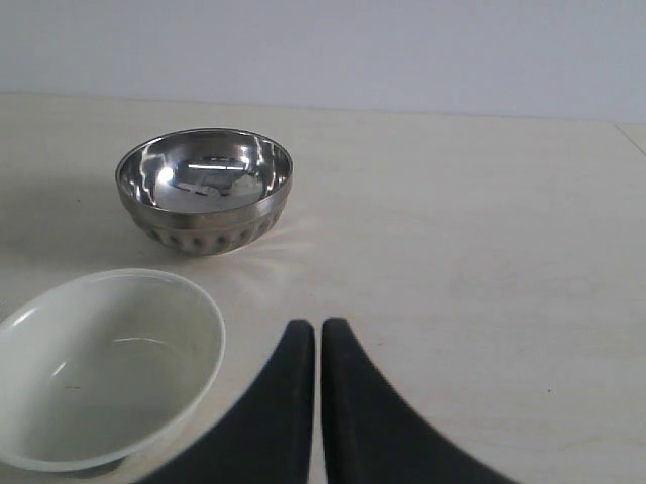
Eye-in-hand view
From the tips of the fingers, how far is it to the White ceramic bowl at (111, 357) (centimetres)? Answer in JSON. -> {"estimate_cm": 23.9}
